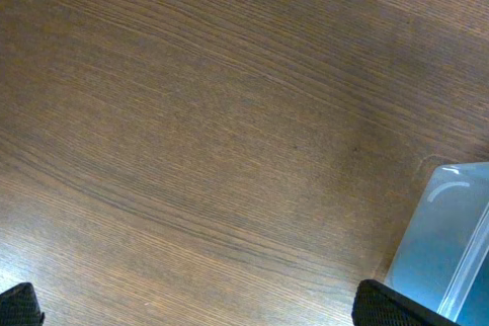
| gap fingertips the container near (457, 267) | 200 mm |
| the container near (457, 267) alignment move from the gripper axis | right 165 mm / down 68 mm |
